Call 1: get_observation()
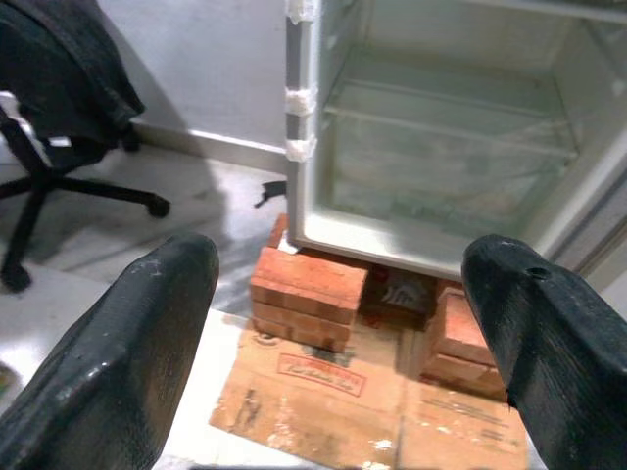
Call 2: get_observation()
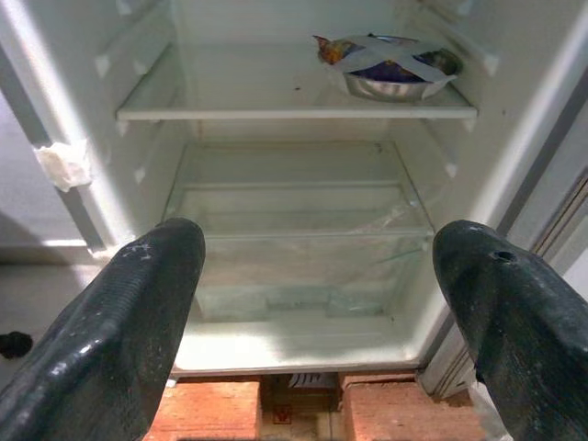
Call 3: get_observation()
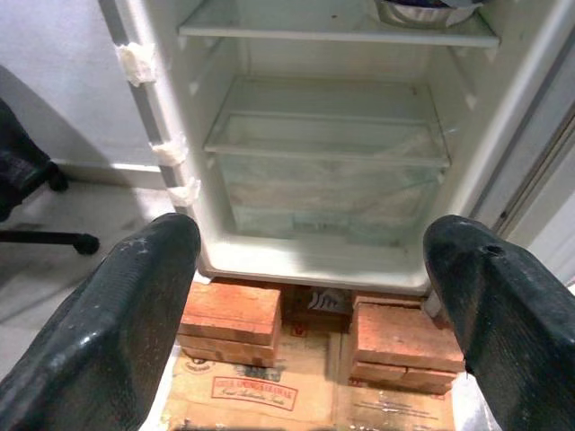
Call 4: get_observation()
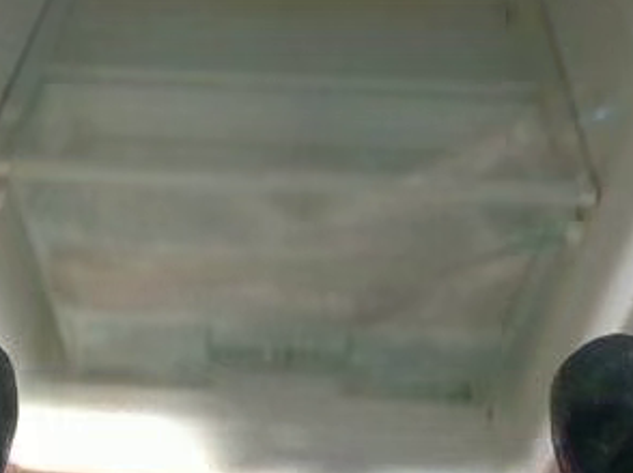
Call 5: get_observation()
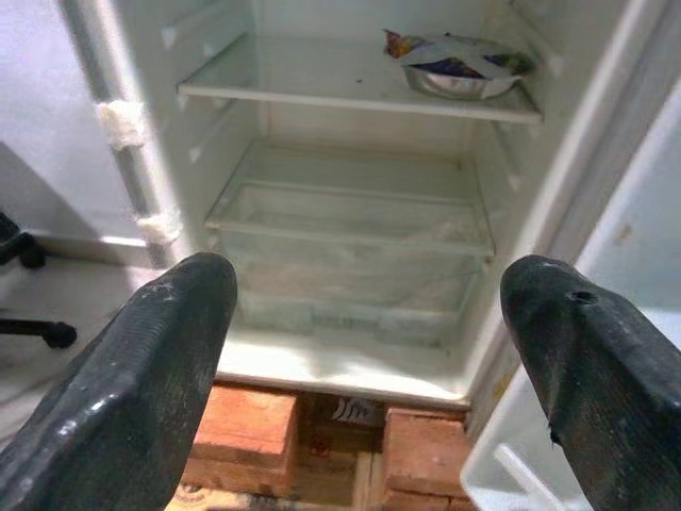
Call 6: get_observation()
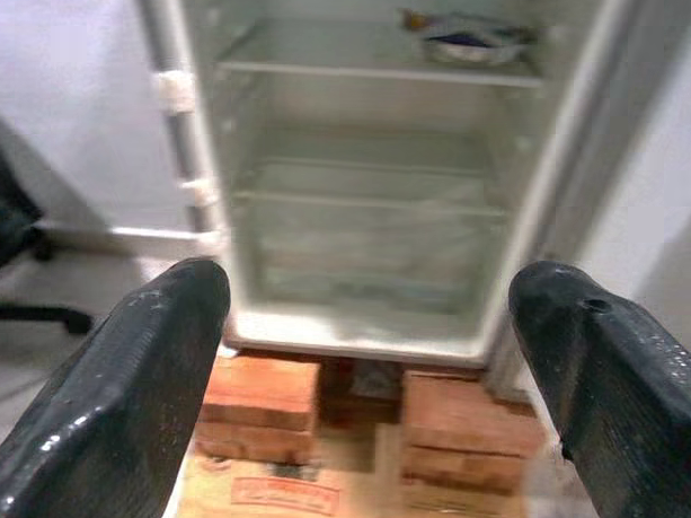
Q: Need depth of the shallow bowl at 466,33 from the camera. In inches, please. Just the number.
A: 20.6
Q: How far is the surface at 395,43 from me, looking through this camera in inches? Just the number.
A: 22.2
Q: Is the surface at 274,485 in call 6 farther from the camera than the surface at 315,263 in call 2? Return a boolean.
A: True
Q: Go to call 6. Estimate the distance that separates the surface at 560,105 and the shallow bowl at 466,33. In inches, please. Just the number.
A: 5.6
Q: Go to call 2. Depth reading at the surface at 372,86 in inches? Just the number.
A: 15.0
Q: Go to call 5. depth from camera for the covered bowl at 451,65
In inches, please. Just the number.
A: 17.3
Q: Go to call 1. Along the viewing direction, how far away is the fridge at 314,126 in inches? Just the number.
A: 22.3
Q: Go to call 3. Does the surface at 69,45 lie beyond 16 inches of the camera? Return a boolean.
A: True
